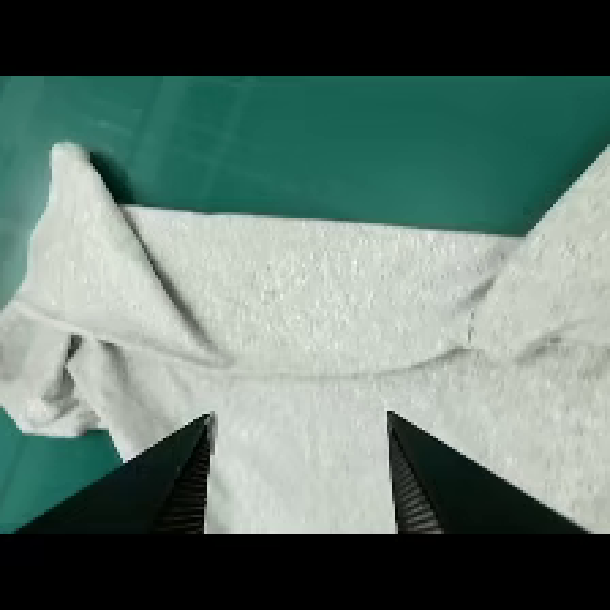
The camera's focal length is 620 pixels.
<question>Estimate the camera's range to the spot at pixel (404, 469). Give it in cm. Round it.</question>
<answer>Roughly 16 centimeters.</answer>
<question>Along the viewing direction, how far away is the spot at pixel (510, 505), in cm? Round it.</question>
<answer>Roughly 12 centimeters.</answer>
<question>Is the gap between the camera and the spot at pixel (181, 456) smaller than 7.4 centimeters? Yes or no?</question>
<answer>No.</answer>
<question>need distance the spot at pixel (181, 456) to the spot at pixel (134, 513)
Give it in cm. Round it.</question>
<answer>Roughly 3 centimeters.</answer>
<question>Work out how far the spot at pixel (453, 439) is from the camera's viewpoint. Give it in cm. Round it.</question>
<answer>Roughly 36 centimeters.</answer>
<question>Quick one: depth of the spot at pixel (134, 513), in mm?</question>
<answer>Roughly 109 millimeters.</answer>
